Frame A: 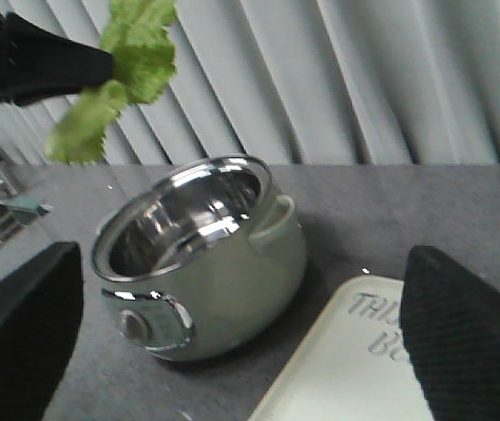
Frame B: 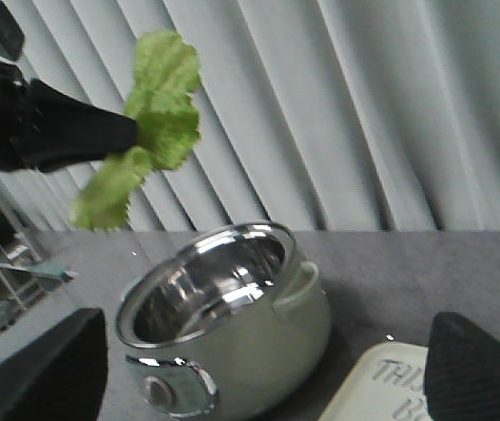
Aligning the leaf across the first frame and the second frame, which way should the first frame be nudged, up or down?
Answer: down
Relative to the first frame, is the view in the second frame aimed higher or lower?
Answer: higher
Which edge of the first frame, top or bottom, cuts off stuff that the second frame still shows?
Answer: top
